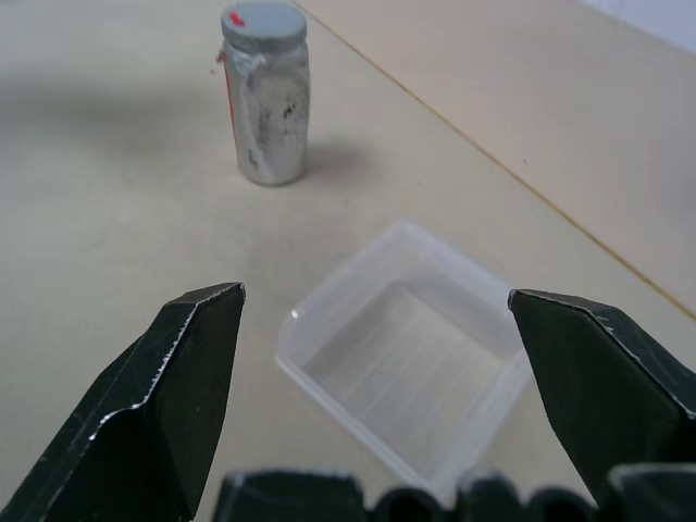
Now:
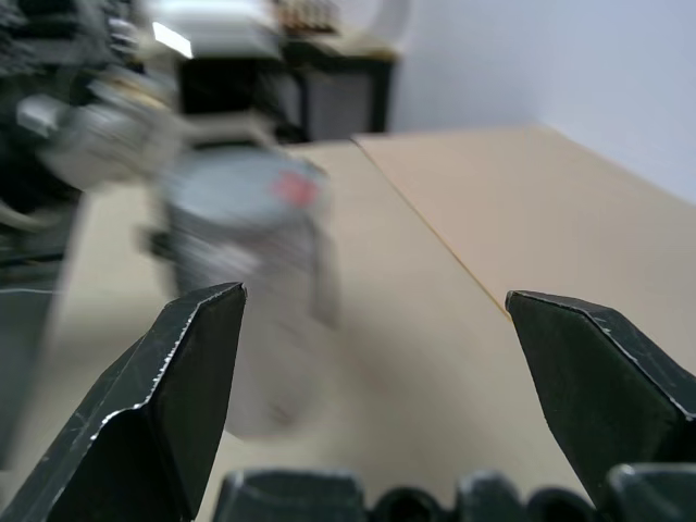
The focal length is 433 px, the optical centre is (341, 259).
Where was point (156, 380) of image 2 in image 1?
on the gripper
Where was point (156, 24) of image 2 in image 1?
out of view
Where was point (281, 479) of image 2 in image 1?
on the gripper
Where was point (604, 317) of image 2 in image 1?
on the gripper
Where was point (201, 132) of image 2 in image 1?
out of view
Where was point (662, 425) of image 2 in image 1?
on the gripper
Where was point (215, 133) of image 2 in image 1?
out of view
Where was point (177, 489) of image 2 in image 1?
on the gripper
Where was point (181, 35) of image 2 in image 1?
out of view
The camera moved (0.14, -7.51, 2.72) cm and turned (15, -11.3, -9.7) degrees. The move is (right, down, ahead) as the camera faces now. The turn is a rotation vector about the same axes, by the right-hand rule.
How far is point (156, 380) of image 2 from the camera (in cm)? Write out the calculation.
Match in image 1: it moves with the camera, so can't triangulate
Depth ≈ 6.0 cm
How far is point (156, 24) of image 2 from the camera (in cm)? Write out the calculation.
Match in image 1: out of view, so can't triangulate
Depth ≈ 15.3 cm
